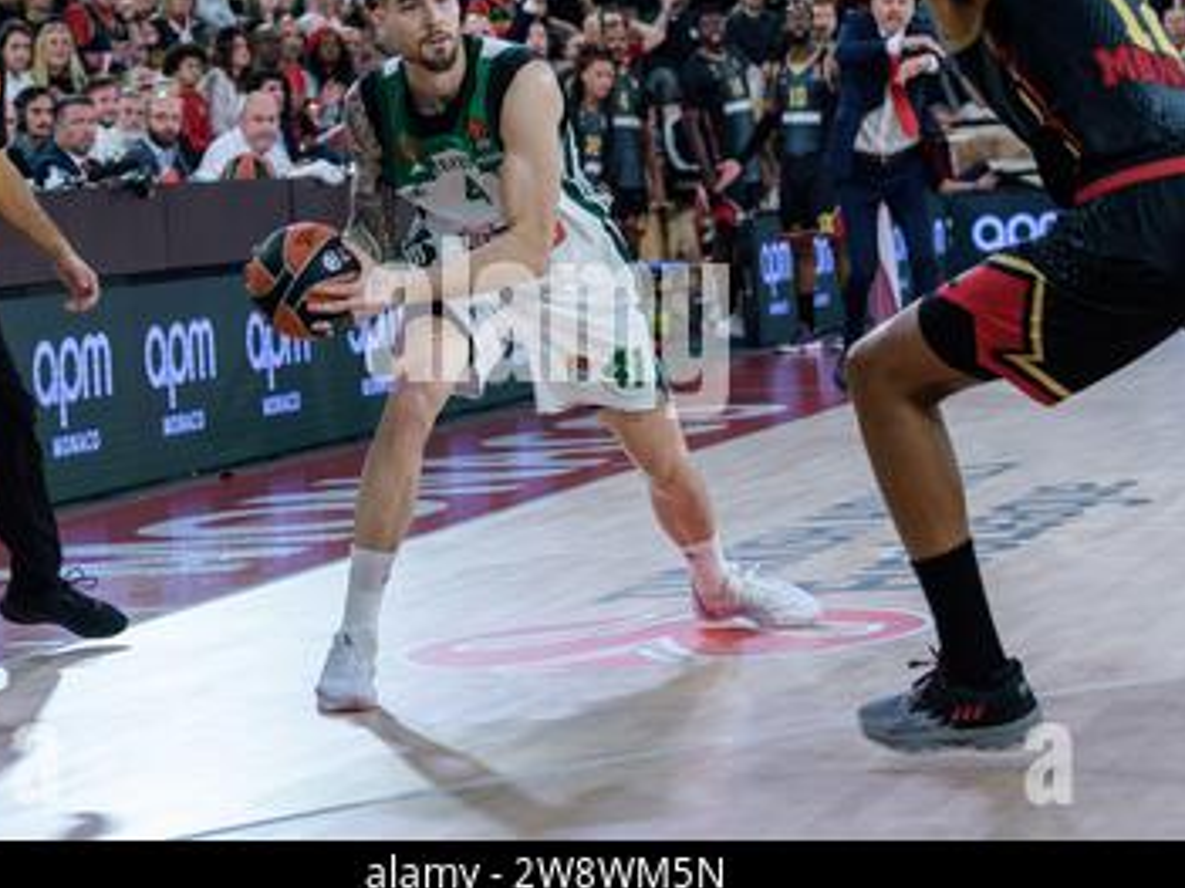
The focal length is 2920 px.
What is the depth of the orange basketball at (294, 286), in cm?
683.2
